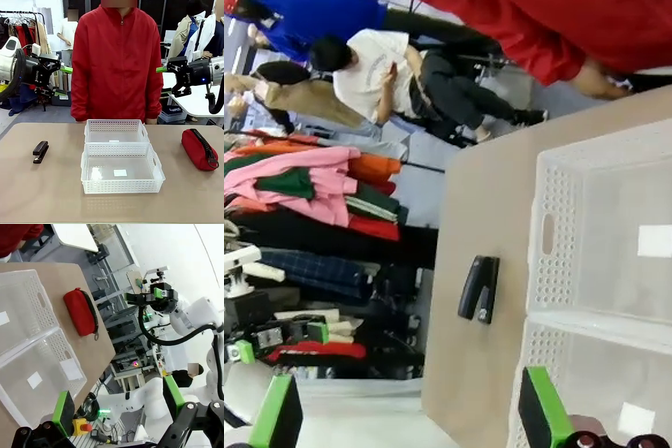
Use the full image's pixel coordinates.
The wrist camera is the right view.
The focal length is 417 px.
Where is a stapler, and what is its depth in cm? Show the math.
Location: (478, 289)
Opposite edges: (464, 287), (495, 291)
Apparent size = sqrt((495 - 464)**2 + (291 - 287)**2) = 31 px
Real size ~ 5.5 cm
Depth = focal length * real size / apparent size = 417 * 5.5 / 31 = 74.0 cm
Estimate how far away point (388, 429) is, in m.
1.863
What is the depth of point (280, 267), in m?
1.787
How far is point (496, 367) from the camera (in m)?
0.685
